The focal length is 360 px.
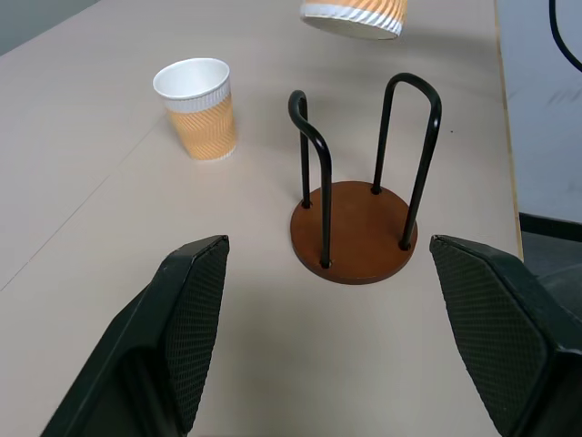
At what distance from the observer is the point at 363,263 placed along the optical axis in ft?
0.88

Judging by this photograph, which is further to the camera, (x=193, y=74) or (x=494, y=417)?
(x=193, y=74)

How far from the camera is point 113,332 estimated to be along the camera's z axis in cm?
6.2

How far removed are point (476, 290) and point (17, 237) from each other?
39.2 cm

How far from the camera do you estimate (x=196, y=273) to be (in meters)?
0.08

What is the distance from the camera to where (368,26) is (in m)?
0.21

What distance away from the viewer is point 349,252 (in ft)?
0.91

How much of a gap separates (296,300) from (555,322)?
0.705 ft

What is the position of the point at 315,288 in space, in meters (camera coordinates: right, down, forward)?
(0.018, 0.052, 0.273)

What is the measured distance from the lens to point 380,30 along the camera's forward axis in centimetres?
21.2

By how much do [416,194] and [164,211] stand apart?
22.9cm

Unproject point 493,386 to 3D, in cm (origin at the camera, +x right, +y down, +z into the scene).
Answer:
(4.1, 3.4, 7.2)

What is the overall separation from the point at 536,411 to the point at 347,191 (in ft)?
0.87

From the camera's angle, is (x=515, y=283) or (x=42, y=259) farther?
(x=42, y=259)

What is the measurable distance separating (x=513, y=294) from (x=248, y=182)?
302 millimetres

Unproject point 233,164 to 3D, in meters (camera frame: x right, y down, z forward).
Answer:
(-0.060, -0.058, 0.372)

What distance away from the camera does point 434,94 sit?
196mm

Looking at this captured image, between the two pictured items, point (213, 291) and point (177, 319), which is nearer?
point (177, 319)

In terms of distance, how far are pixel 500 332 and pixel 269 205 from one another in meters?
0.27

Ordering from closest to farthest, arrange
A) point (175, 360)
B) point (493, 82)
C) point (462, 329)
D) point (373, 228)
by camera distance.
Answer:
point (175, 360), point (462, 329), point (373, 228), point (493, 82)

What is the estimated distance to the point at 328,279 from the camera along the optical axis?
272mm

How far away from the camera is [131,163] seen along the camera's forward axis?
15.28 inches

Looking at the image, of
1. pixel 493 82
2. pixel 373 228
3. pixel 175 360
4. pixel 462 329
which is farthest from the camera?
pixel 493 82
